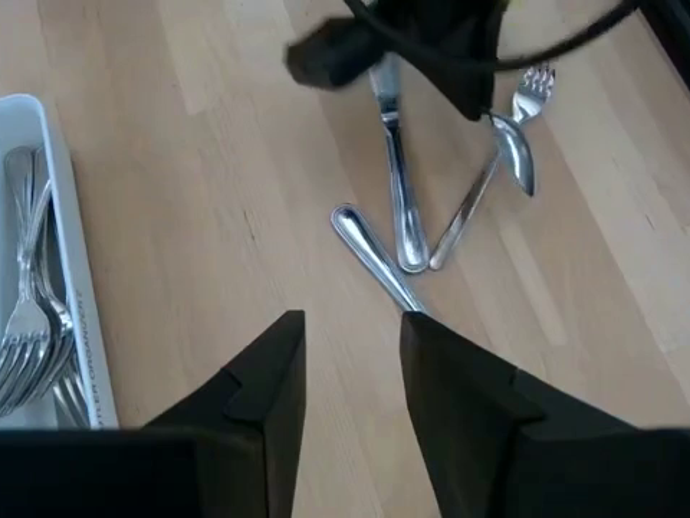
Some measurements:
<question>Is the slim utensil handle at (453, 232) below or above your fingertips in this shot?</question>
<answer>Above</answer>
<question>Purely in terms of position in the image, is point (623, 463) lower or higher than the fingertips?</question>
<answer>Lower</answer>
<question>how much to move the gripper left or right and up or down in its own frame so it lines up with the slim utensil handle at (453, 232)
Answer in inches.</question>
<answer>3.3 inches to the right / 1.4 inches down</answer>
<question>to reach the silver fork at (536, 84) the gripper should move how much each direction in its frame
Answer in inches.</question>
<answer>5.9 inches to the right / 2.2 inches up / 10.0 inches forward</answer>
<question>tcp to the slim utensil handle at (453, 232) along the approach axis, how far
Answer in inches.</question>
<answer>About 7.8 inches</answer>
